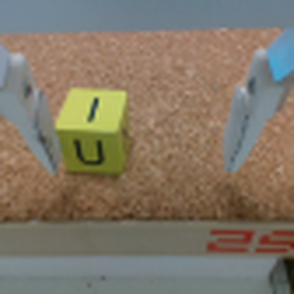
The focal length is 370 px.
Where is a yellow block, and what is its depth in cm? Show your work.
Position in the image: (92, 127)
Opposite edges: (92, 92), (92, 169)
Size in pixels = 169 − 92 = 77 px
Physical size ≈ 4.2 cm
Depth = focal length × physical size / size in pixels = 370 × 4.2 / 77 = 20.2 cm
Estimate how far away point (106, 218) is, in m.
0.195
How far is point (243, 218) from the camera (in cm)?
19.2
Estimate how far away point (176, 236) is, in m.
0.202
